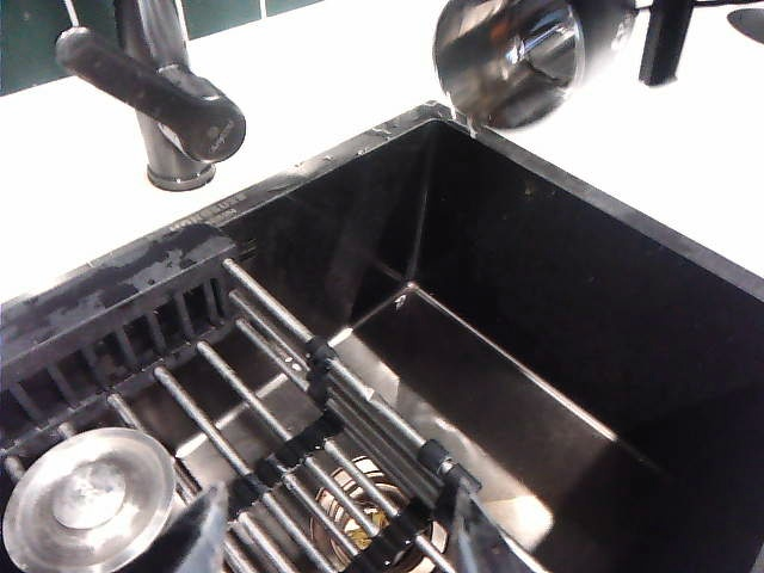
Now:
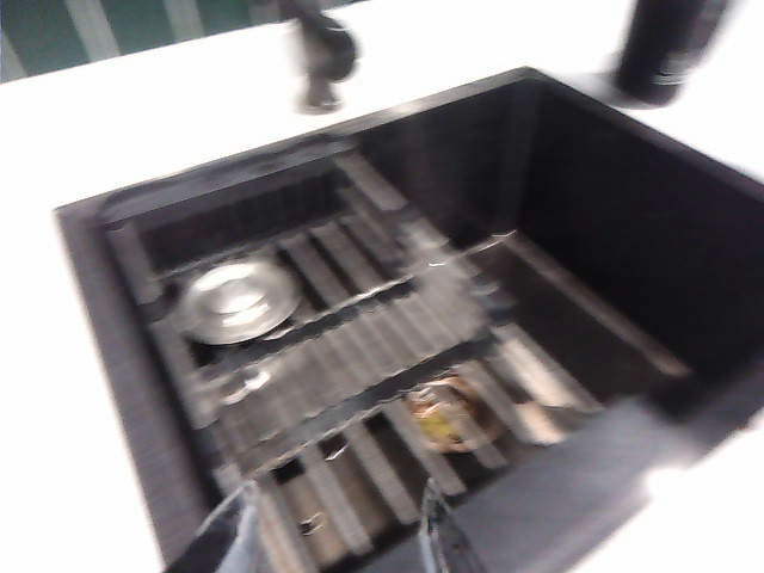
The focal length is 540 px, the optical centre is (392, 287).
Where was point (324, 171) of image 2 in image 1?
[199, 281]
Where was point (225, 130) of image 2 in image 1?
[43, 227]
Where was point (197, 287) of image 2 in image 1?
[31, 486]
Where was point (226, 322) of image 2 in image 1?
[83, 546]
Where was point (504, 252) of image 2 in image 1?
[419, 306]
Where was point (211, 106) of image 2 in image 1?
[20, 186]
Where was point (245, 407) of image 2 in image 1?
out of view
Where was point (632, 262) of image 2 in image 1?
[568, 324]
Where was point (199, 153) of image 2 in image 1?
[8, 272]
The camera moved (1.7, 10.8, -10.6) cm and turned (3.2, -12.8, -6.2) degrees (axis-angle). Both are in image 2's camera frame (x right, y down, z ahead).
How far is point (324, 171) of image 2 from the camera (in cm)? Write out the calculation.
In image 1: (199, 281)
Lens distortion: small
Corrected for the turn = (199, 281) rotated by (-3.2, 12.8, 6.2) degrees = (327, 297)
Disparity in y = 297 - 171 = 126 px
Pixels from centre = 297 - 287 = 10 px
Depth = (focal length * move down - pixels from centre * move ahead) / disparity = (540 * 10.8 - 10 * (-10.6)) / 126 = (5832 - (-106)) / 126 = 5938 / 126 = 47.1 cm
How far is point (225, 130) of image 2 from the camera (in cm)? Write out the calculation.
In image 1: (43, 227)
Lens distortion: small
Corrected for the turn = (43, 227) rotated by (-3.2, 12.8, 6.2) degrees = (202, 235)
Disparity in y = 235 - 130 = 105 px
Pixels from centre = 235 - 287 = -52 px
Depth = (focal length * move down - pixels from centre * move ahead) / disparity = (540 * 10.8 - (-52) * (-10.6)) / 105 = (5832 - 551.2) / 105 = 5280.8 / 105 = 50.3 cm
